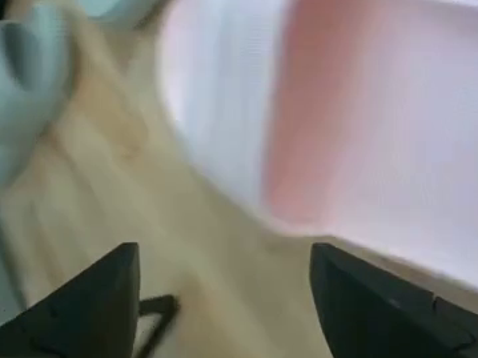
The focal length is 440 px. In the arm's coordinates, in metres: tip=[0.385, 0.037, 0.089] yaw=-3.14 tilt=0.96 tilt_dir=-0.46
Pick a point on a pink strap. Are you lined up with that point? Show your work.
Pink strap: pixel (397, 123)
Spot straight below the gripper: (412, 237)
Offset right in the image ≈ -0.006 m
Offset up in the image ≈ 0.045 m
Image right, in the arm's axes = (cos(yaw), sin(yaw)) = (cos(-3.14), sin(-3.14)) = (-1.000, -0.002)
Image up, in the arm's axes = (-sin(yaw), cos(yaw)) = (0.002, -1.000)
Move = offset right · image right + offset up · image up = -0.006 · (-1.000, -0.002) + 0.045 · (0.002, -1.000) = (0.006, -0.045) m
Target = tip + move = (0.385, 0.037) + (0.006, -0.045) = (0.391, -0.008) m
Distance to move = √(0.006² + (-0.045)²) = 0.045 m
Lined up (within 0.02 m)? 0.045 ≥ 0.02, so no
